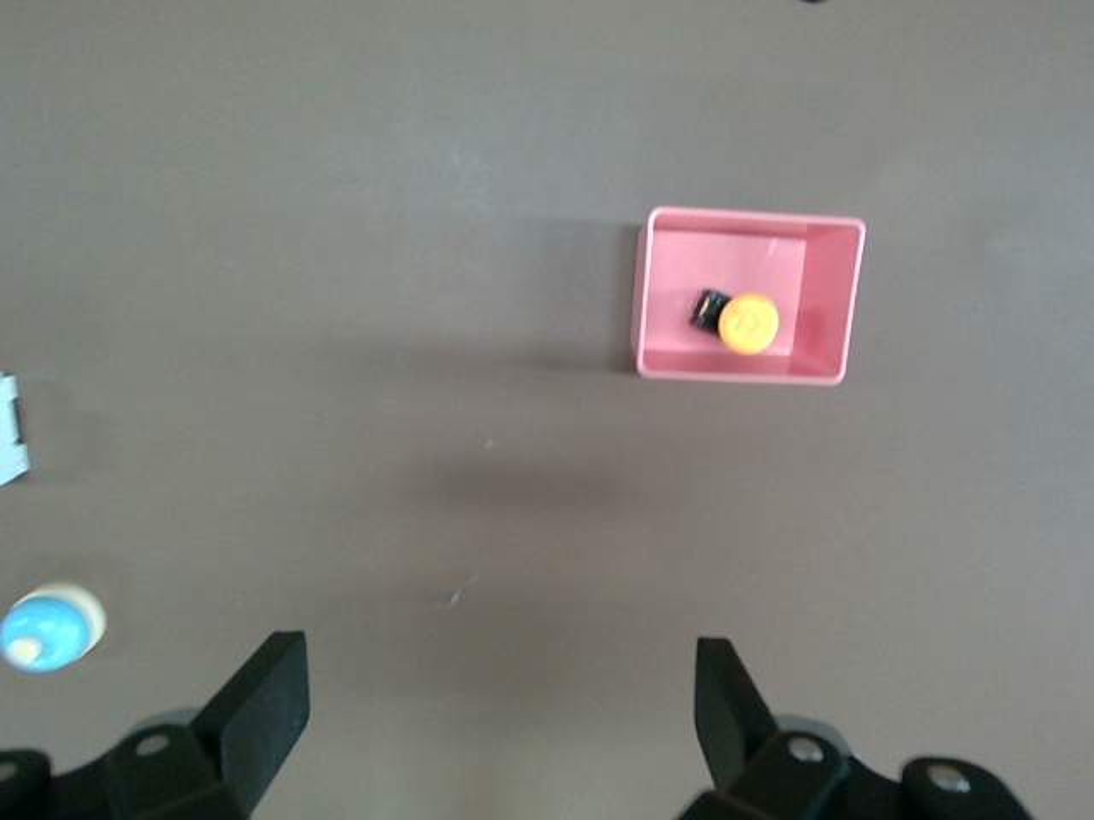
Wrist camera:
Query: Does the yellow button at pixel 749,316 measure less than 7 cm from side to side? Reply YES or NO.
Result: YES
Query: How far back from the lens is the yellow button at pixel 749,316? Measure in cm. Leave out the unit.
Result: 42.8
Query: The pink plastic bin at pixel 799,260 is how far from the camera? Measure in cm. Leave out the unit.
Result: 50.3
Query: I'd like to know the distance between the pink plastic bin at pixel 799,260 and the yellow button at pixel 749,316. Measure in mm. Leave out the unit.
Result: 110
